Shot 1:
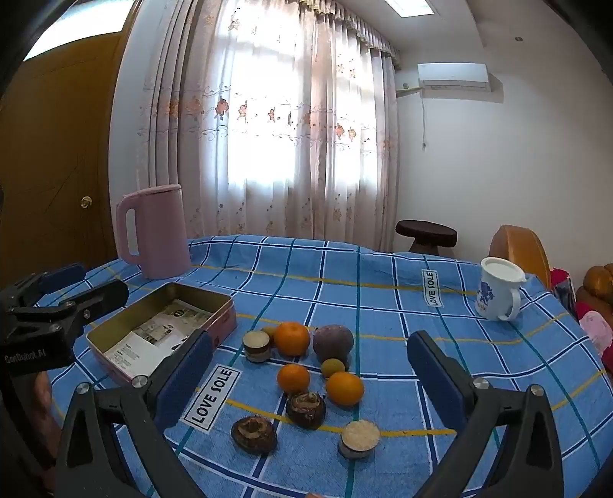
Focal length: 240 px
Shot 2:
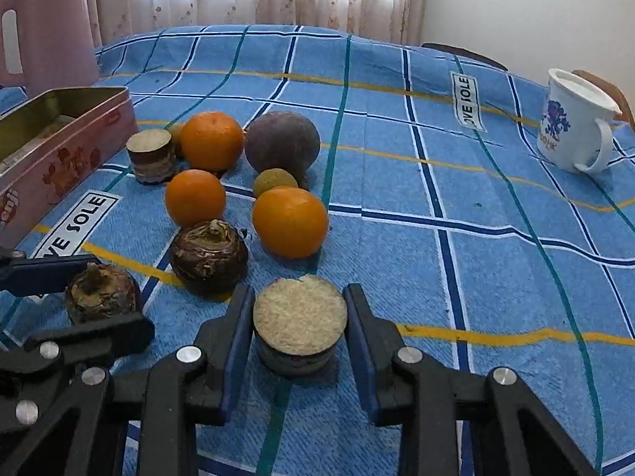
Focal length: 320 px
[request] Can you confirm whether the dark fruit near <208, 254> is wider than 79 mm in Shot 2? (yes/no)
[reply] No.
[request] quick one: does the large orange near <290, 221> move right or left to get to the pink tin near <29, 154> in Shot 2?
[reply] Left.
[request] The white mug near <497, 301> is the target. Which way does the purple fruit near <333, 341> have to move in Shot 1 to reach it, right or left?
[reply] Right.
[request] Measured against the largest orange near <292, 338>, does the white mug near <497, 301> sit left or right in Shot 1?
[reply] Right.
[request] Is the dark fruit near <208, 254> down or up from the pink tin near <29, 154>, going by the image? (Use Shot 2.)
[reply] Down.
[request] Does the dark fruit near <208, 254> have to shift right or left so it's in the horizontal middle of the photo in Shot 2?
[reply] Right.
